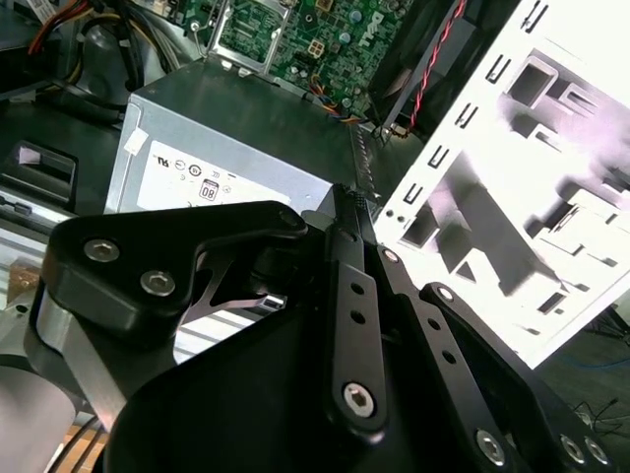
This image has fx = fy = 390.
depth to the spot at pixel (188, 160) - 206 millimeters
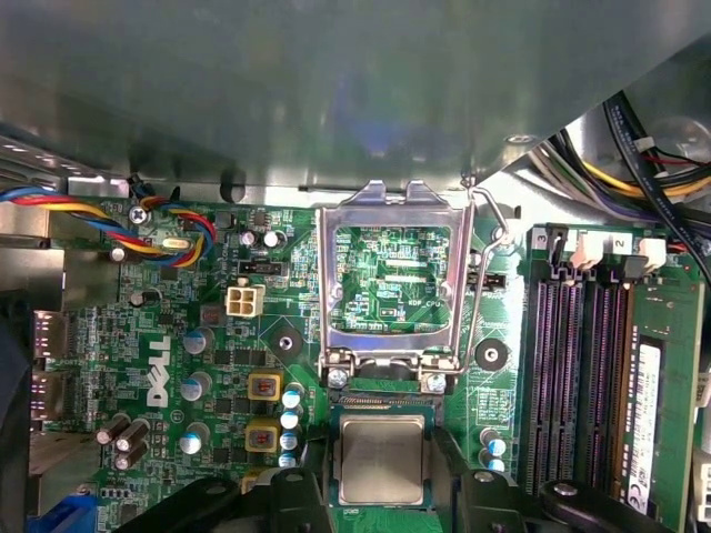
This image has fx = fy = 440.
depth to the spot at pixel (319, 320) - 159 millimeters
